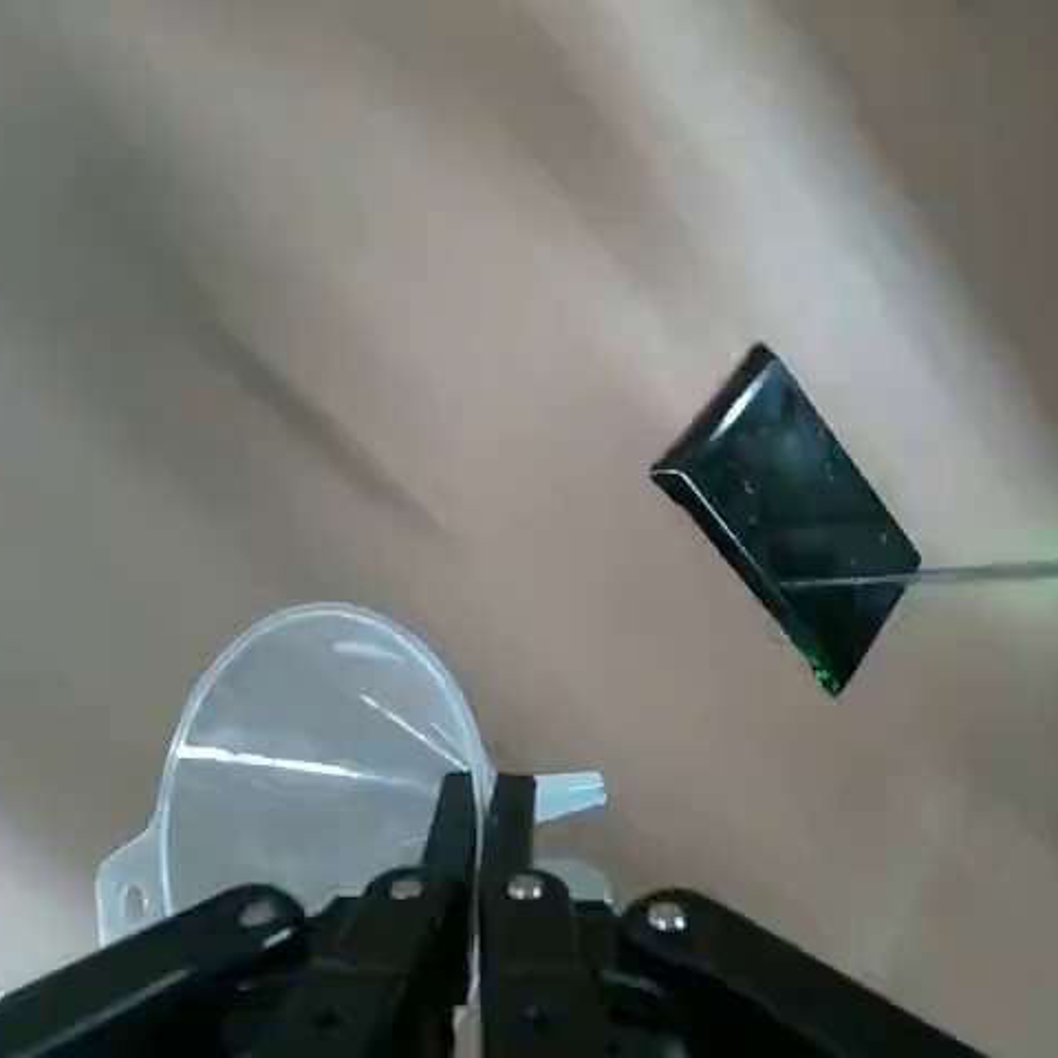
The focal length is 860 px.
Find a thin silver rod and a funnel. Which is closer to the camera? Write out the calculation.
Thin silver rod: pixel (981, 571), depth ≈ 67.7 cm
Funnel: pixel (320, 737), depth ≈ 20.6 cm
Comparison: 20.6 < 67.7
Closer to the camera: funnel
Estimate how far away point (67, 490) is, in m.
0.378
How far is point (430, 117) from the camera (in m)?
0.476
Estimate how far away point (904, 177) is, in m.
0.668
